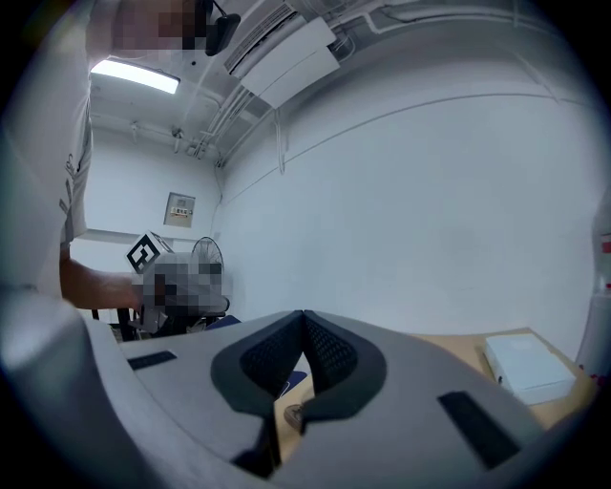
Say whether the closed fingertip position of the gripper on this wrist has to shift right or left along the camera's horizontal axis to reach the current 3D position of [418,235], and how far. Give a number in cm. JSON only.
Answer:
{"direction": "right", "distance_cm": 57.9}

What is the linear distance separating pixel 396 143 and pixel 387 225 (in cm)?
53.4

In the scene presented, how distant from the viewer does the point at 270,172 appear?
58.24 inches

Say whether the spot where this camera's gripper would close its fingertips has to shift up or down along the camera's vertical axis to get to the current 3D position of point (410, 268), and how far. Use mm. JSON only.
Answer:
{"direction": "down", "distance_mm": 91}

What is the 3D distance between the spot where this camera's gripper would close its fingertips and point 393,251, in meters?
0.76

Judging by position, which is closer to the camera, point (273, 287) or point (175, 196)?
point (273, 287)

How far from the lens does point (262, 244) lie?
1.43 metres

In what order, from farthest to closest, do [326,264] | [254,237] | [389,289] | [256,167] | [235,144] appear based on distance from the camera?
[235,144] > [256,167] > [254,237] > [326,264] > [389,289]

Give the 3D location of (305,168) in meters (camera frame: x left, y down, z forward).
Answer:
(0.012, -0.622, 1.166)

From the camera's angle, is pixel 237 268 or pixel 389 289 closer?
pixel 389 289

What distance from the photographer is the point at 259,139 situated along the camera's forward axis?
1.78 meters

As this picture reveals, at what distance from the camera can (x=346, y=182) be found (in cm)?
91.6

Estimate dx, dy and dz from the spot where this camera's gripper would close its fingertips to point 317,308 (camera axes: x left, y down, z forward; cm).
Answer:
(-8.4, 42.6, 84.6)

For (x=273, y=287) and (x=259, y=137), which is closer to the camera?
(x=273, y=287)

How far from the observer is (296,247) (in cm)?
113.2

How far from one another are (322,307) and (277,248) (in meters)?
0.63

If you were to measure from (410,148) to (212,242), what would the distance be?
2024 millimetres

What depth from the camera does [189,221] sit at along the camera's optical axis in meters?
2.02

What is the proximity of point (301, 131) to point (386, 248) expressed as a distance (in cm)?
136.5

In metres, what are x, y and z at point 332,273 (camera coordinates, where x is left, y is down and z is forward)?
(-0.171, 0.214, 0.915)

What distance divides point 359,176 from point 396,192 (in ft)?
0.87

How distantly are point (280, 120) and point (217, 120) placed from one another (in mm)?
953

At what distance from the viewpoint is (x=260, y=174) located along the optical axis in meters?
1.62

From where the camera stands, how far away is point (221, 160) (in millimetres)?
2332

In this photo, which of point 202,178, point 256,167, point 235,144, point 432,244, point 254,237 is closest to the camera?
point 432,244

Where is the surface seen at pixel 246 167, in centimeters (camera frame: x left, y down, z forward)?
(87.2, -106.9, 189.0)

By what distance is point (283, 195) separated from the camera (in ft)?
4.28
